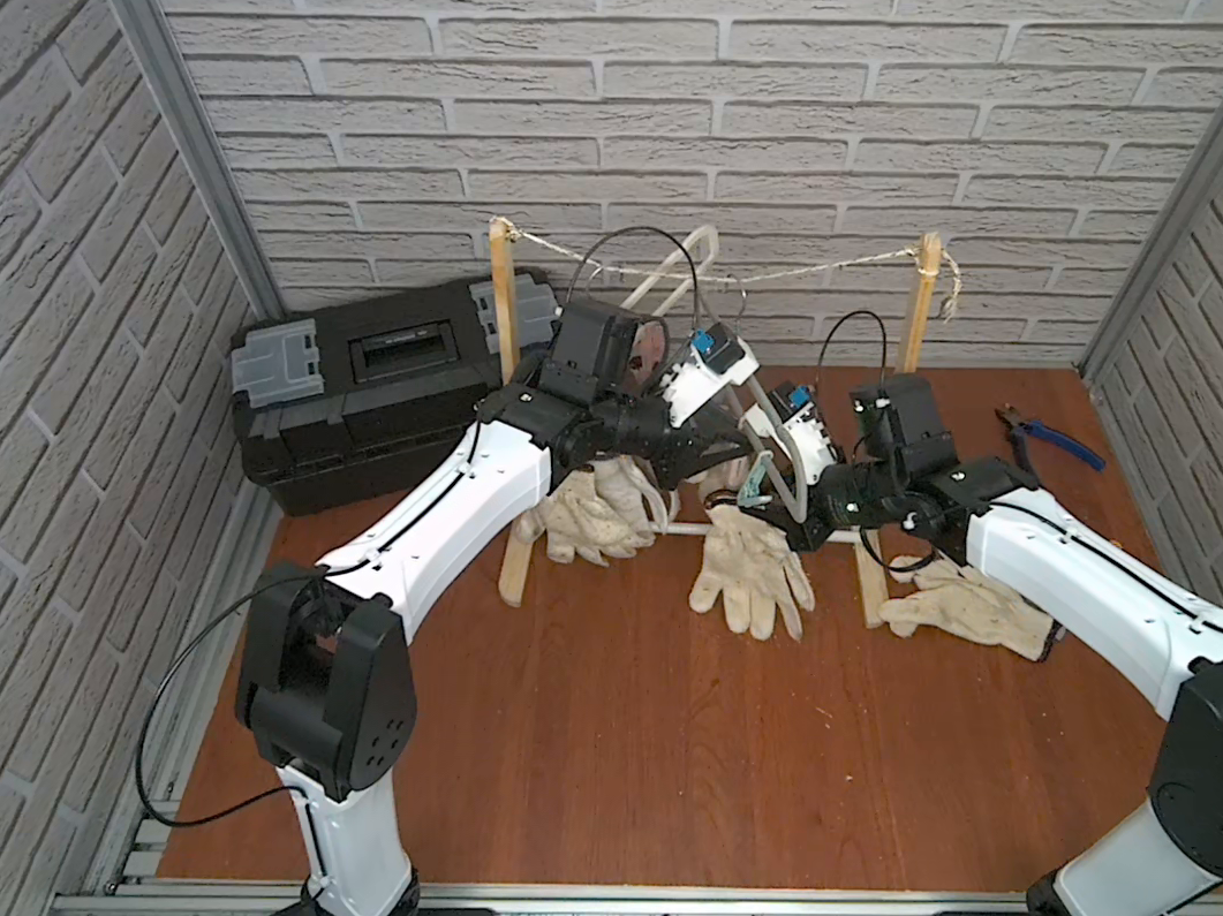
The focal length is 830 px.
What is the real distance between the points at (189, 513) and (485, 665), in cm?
40.6
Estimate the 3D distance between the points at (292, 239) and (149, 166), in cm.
21.5
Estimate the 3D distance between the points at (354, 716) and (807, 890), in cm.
52.7
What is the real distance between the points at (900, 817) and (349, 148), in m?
0.97
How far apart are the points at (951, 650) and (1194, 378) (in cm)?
47.3
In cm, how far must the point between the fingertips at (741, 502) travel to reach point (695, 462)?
10.7
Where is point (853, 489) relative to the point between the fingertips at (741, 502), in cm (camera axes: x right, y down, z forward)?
8.6, -2.0, -11.2
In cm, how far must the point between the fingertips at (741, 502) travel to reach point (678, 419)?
15.2
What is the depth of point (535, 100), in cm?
96.2
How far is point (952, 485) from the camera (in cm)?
62.6
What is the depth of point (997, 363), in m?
1.26
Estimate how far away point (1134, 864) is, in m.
0.57
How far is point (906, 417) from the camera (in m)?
0.67
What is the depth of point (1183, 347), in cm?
106.8
